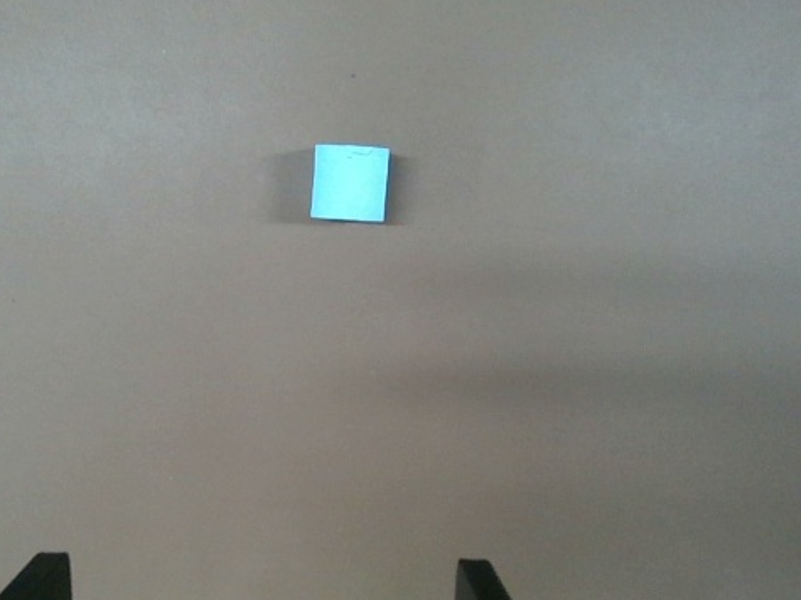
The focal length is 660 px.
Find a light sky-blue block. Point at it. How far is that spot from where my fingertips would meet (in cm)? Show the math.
Where the fingertips would meet: at (264, 596), depth ≈ 16.4 cm
Light sky-blue block: at (351, 172), depth ≈ 54.1 cm
Forward = object depth − fingertip depth = 54.1 − 16.4 = 37.7 cm
Right of the fingertips ≈ 4.9 cm
Down from the fingertips ≈ -20.9 cm
Distance = √(forward² + right² + down²) = √(37.7² + 4.9² + (-20.9)²) = 43.4 cm
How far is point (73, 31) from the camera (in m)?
0.577
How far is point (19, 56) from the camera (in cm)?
58.2
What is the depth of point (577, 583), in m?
0.688
